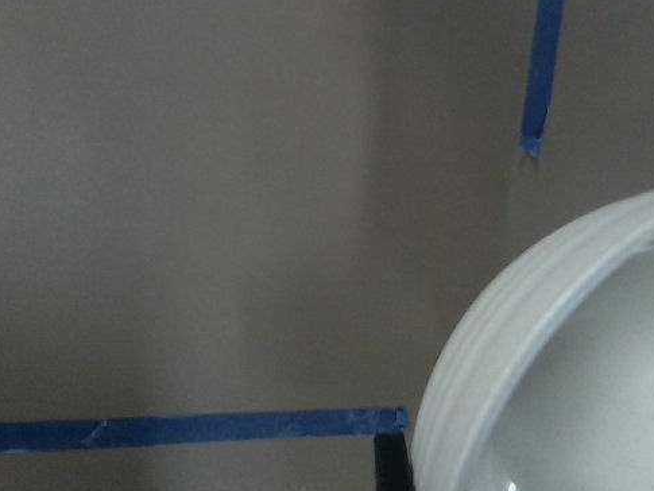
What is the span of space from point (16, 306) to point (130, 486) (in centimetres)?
6.8

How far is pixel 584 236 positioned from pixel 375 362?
0.099 metres

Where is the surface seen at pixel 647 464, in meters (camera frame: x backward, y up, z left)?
(-0.200, -0.072, -0.106)

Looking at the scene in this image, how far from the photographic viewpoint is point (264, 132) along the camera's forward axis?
19.5cm

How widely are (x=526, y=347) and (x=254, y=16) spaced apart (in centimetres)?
12.9

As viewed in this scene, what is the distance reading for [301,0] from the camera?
0.625 feet

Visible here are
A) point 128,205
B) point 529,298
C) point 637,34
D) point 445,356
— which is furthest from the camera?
point 637,34

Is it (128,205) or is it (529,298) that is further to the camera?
(128,205)

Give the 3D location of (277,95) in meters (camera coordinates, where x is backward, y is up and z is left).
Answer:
(-0.194, 0.046, 0.015)

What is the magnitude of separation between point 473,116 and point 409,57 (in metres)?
0.030

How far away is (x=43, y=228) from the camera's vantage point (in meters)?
0.187

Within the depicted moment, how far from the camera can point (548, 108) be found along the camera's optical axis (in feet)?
0.698

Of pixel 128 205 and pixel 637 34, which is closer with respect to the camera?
pixel 128 205

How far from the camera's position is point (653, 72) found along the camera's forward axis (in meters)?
0.219

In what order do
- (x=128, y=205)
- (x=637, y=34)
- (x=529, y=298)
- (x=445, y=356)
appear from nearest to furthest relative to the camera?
1. (x=529, y=298)
2. (x=445, y=356)
3. (x=128, y=205)
4. (x=637, y=34)

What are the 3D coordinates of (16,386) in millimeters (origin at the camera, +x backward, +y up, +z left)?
(-193, -42, 93)

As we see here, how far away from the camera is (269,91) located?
0.193 m

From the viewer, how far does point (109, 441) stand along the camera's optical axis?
0.201 metres

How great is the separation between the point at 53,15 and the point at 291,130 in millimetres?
73

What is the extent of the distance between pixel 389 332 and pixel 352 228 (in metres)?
0.039

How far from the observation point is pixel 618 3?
0.212m

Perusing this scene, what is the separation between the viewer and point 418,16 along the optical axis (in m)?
0.198

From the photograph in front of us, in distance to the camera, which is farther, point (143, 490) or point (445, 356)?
point (143, 490)
